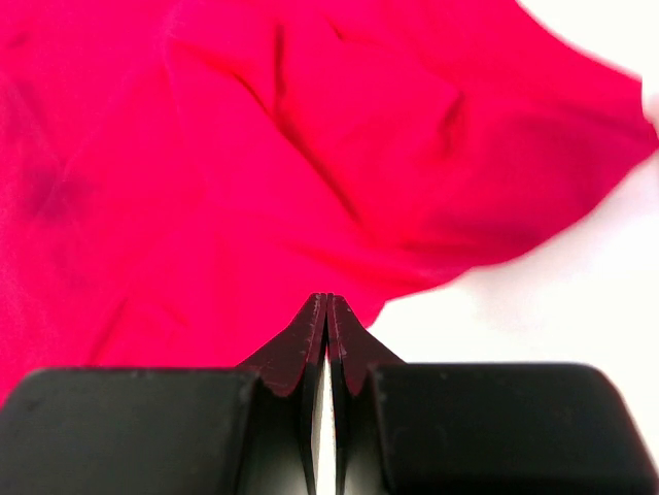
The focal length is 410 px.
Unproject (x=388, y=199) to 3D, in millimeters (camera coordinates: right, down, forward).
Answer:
(35, -26, 229)

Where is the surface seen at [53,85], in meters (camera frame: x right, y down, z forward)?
(-0.185, -0.109, 0.272)

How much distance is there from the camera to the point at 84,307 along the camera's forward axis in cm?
31.1

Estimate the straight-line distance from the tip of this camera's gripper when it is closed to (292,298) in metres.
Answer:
0.111

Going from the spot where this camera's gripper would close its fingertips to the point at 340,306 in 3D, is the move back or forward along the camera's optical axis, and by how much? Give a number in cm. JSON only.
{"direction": "back", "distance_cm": 2.4}

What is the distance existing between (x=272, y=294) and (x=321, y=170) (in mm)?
86

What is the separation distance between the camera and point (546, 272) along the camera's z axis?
8.90 inches

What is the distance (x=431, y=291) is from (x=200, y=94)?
0.186 metres

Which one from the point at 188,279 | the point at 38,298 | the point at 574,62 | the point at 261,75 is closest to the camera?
the point at 574,62

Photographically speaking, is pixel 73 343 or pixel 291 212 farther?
pixel 73 343

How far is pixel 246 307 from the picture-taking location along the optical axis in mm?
271

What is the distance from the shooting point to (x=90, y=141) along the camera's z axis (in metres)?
0.278

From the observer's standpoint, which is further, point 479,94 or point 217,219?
point 217,219

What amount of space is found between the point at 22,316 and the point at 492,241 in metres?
0.363

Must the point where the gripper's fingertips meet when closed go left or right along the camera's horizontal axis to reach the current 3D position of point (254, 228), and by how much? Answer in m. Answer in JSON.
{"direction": "left", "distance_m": 0.044}

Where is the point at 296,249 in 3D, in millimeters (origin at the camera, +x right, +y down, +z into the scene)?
(-18, 2, 248)

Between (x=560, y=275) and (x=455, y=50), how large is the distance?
135 millimetres

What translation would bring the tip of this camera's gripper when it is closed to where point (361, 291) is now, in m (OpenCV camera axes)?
(0.022, 0.007, 0.097)

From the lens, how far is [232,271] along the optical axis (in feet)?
0.886

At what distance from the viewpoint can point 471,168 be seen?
21.3cm

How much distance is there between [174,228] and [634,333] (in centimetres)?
28.5

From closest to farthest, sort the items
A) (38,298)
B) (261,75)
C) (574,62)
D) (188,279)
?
(574,62) < (261,75) < (188,279) < (38,298)

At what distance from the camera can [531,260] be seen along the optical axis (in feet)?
0.745

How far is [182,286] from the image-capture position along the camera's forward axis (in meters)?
0.283

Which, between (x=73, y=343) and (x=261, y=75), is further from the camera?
(x=73, y=343)

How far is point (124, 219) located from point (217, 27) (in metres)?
0.143

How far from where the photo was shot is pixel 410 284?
0.238 m
